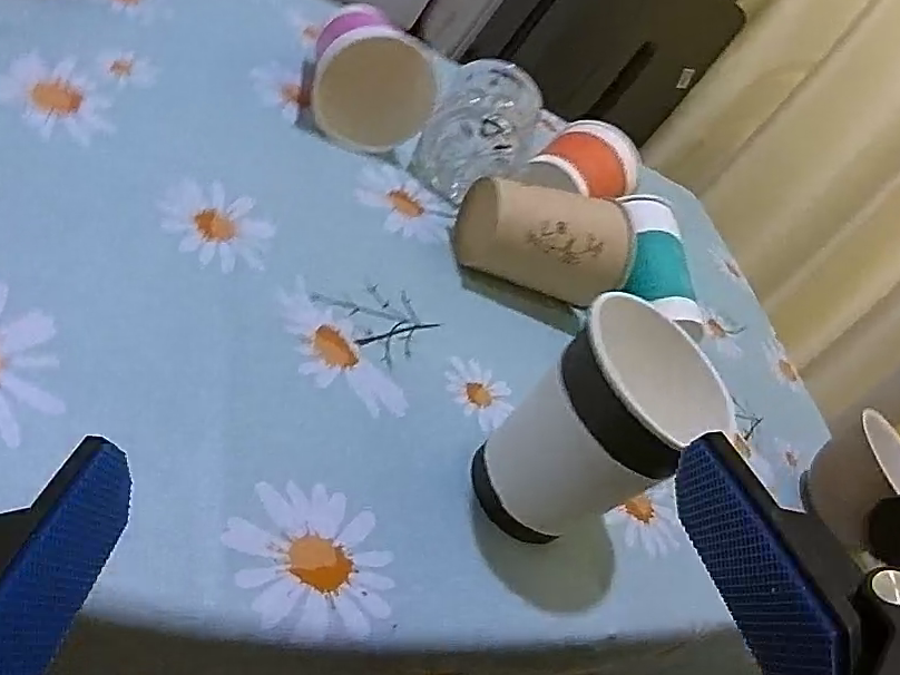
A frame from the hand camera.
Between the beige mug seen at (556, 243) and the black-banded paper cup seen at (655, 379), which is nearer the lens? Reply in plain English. The black-banded paper cup is closer.
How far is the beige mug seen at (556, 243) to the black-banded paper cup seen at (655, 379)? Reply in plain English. Estimated: 12.7 cm.
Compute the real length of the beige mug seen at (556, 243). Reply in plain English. Somewhere around 10.2 cm.
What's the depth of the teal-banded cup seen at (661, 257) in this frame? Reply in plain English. Maybe 40.3 cm.
